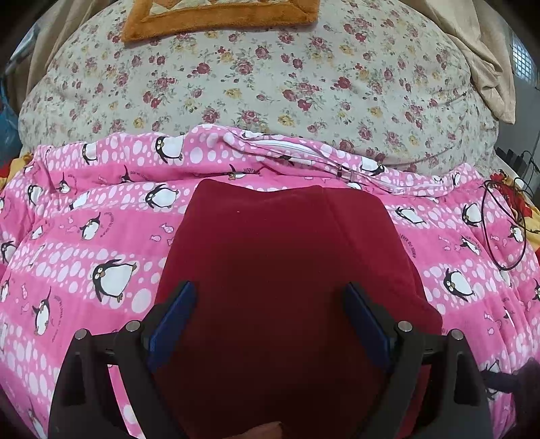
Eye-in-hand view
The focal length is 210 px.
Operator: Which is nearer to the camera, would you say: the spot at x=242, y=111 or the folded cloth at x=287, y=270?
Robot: The folded cloth at x=287, y=270.
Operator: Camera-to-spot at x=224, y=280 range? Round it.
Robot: 0.13 m.
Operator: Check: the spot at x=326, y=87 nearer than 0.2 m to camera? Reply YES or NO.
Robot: NO.
